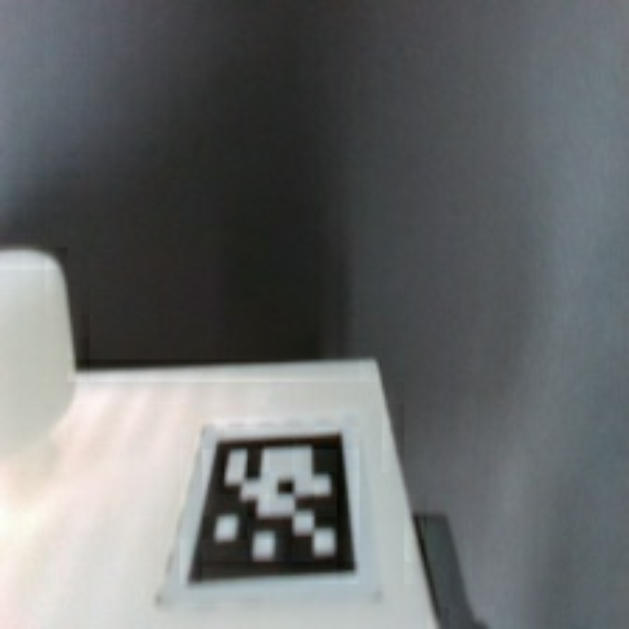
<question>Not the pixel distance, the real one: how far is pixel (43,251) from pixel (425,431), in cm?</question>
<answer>9</answer>
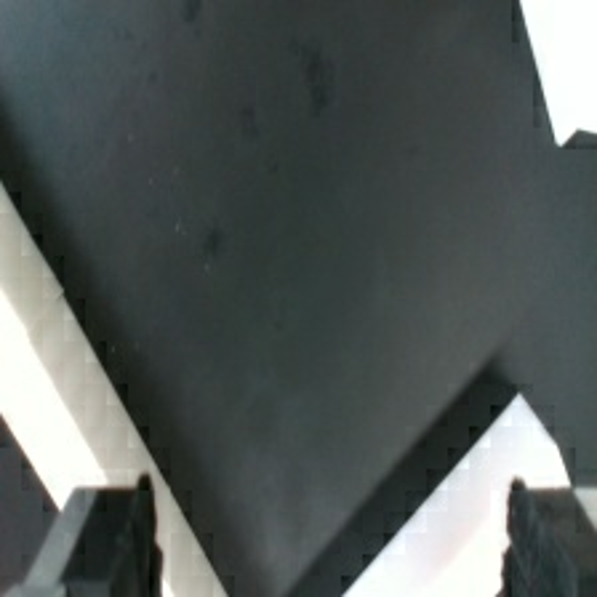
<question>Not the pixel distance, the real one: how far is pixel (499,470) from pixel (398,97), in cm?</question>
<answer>11</answer>
